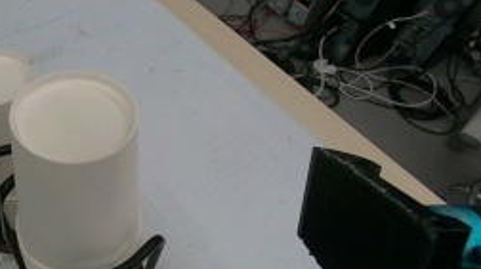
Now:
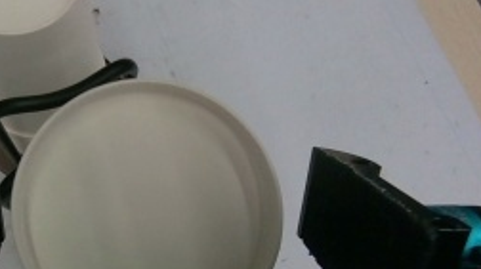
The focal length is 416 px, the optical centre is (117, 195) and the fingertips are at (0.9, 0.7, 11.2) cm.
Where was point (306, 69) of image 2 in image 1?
[204, 144]
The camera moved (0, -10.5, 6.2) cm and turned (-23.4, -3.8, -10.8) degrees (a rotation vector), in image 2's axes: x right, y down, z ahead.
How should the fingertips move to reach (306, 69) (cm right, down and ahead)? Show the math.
Match in image 1: (204, 144)
Lens distortion: small
With the camera's turn undone = (204, 144) rotated by (23.4, 3.8, 10.8) degrees = (275, -26)
Parallax in y = -26 - 69 = -95 px
Pixels from centre = -26 - 195 = -221 px
Depth = (focal length * move down - pixels from centre * move ahead) / parallax = (416 * (-10.5) - (-221) * 6.2) / (-95) = (-4368 - (-1370.2)) / (-95) = -2997.8 / (-95) = 31.6 cm
Right of the camera = (x - centre x) * depth / focal length = (306 - 117) * 31.6 / 416 = 14.4 cm
Down from the camera = (y - centre y) * depth / focal length = (69 - 195) * 31.6 / 416 = -9.6 cm
Offset = (right, down, depth) - fingertips = (14.4, -9.6, 31.6) - (0.9, 0.7, 11.2) = (13.5, -10.3, 20.4) cm
Between the fingers? no
